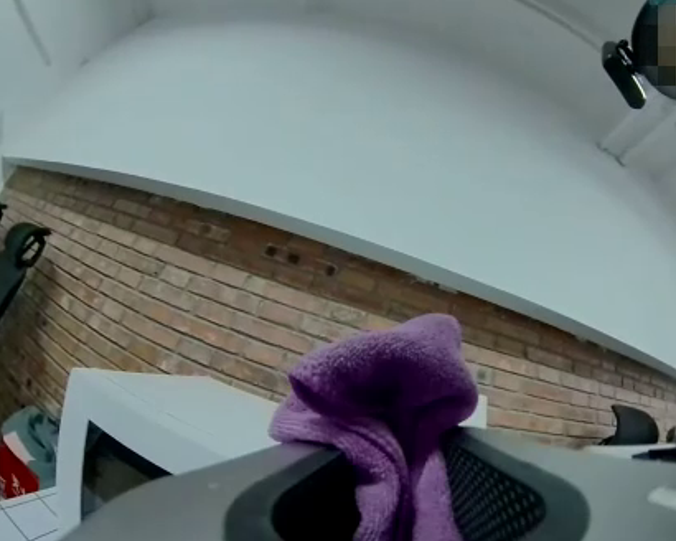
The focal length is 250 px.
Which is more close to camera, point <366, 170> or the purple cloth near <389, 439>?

The purple cloth near <389, 439> is the nearer one.

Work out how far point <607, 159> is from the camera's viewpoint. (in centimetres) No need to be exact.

94 cm, roughly.

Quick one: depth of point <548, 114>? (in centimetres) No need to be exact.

Estimated at 103 cm.

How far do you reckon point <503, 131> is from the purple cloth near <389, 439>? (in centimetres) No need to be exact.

roughly 127 cm

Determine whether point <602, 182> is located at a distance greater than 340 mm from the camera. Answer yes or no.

yes

